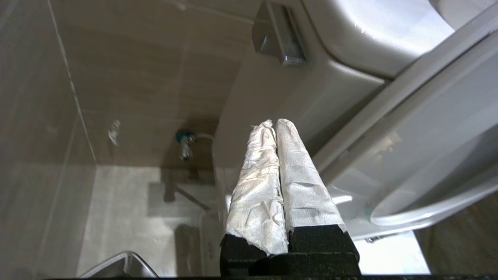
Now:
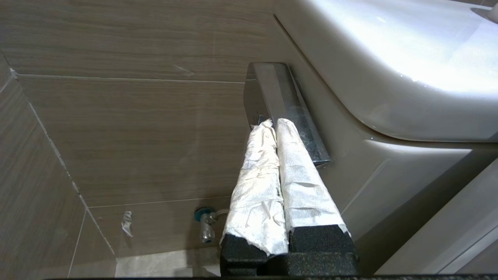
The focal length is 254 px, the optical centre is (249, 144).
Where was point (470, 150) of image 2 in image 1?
[383, 82]
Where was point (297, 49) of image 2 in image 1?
out of view
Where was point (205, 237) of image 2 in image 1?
[184, 155]
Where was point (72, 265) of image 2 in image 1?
[66, 155]
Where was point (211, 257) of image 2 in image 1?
[183, 177]
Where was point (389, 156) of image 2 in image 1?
[338, 75]
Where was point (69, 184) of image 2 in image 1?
[67, 83]
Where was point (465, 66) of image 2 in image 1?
[393, 29]
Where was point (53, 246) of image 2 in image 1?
[55, 132]
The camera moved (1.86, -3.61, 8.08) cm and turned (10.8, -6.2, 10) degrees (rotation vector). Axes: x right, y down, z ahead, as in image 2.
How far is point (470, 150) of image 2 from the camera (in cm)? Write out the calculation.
Match in image 1: (383, 82)
Lens distortion: small
With the camera's turn undone = (383, 82) rotated by (-10.8, 6.2, -10) degrees = (405, 104)
Disparity in x = 405 - 470 = -65 px
Pixels from centre = 405 - 249 = 156 px
Depth = (focal length * move right - pixels from centre * move ahead) / disparity = (254 * 1.86 - 156 * 8.08) / (-65) = (472.44 - 1260.48) / (-65) = -788.04 / (-65) = 12.1 cm
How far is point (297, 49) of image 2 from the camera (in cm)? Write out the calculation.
Match in image 1: out of view, so can't triangulate
Depth ≈ 16.5 cm
